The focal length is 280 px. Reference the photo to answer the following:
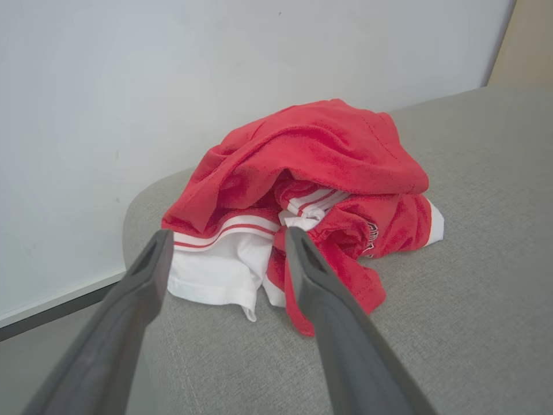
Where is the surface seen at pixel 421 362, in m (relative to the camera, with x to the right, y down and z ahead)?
(0.115, 0.123, 0.227)

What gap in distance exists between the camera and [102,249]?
0.606m

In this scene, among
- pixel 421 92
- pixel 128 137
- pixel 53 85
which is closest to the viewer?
pixel 53 85

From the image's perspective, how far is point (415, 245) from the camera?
312mm

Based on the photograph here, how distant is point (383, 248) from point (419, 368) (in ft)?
0.361

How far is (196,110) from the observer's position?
22.85 inches

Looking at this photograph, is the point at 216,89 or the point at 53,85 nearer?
the point at 53,85

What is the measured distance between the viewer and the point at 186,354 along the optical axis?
0.795 feet

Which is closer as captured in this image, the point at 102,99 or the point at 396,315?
the point at 396,315

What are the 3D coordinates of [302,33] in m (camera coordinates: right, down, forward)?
(0.053, -0.363, 0.626)

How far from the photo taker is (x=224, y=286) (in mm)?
266

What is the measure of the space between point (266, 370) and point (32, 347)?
614 millimetres

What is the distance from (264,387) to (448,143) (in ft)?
1.524

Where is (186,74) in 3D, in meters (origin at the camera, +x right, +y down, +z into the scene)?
(-0.172, -0.254, 0.541)

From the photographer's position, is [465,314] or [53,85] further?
[53,85]

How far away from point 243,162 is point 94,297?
62.4 centimetres

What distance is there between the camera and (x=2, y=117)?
411 millimetres

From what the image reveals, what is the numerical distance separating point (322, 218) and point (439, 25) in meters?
0.839

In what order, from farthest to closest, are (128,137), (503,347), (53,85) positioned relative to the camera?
1. (128,137)
2. (53,85)
3. (503,347)

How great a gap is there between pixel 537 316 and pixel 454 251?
8.7 cm

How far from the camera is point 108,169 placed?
0.537 m

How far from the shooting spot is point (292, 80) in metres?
0.665

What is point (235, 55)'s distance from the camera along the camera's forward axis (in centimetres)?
57.3
